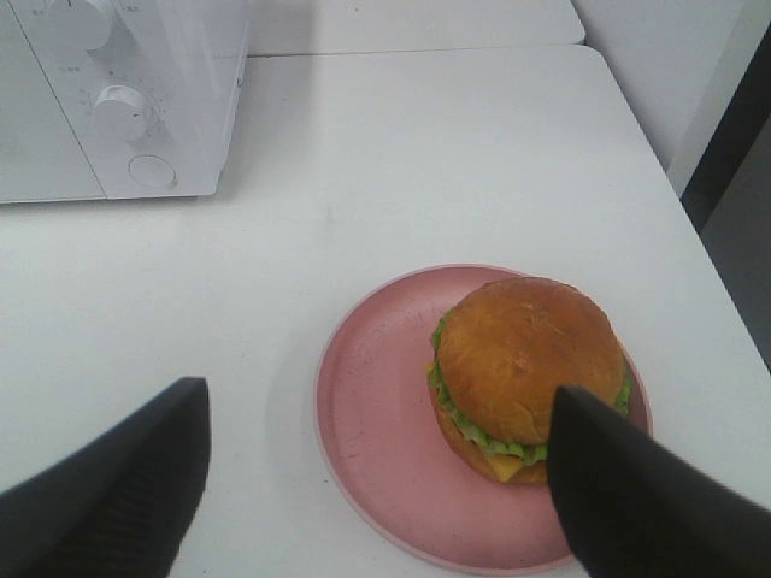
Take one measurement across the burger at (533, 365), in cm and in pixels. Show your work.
True size: about 11.9 cm
Endpoints: (446, 439), (600, 310)
Apparent size = sqrt((600 - 446)^2 + (439 - 310)^2) = 201 px
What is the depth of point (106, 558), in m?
0.074
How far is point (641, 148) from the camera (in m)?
0.570
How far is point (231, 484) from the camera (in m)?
0.374
